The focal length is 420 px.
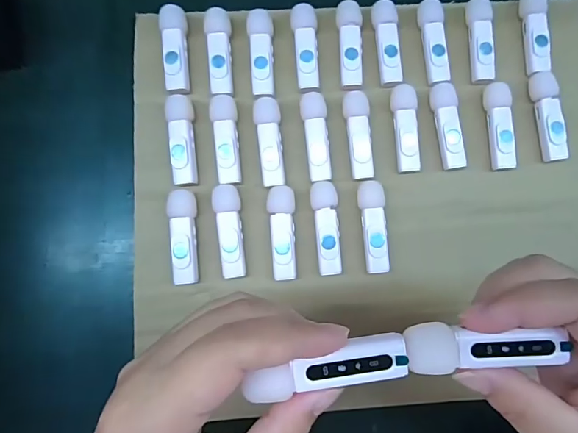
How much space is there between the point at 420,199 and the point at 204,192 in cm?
15.8

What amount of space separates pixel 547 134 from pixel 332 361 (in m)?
0.242

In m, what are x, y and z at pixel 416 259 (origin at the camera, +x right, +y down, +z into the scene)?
(0.093, 0.031, 0.299)

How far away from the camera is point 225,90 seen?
0.999 ft

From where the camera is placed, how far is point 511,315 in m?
0.156

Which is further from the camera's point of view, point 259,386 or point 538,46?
point 538,46

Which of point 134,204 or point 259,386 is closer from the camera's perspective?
point 259,386

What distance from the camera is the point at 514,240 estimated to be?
289mm

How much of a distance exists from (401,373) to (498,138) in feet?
0.669

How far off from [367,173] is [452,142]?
0.065 metres

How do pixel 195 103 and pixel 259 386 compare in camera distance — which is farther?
pixel 195 103

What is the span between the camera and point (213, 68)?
30.3 centimetres

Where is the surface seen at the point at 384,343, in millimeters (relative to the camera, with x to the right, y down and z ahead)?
(37, 49, 162)

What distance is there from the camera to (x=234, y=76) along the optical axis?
312mm

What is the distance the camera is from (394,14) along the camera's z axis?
0.300 metres

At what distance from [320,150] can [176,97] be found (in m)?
0.109

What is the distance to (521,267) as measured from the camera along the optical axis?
17.9 centimetres

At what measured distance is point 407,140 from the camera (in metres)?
0.290

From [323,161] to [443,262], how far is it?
0.374ft

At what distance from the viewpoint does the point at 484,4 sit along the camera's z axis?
0.295m

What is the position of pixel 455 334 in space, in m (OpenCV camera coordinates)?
(0.066, 0.047, 0.162)
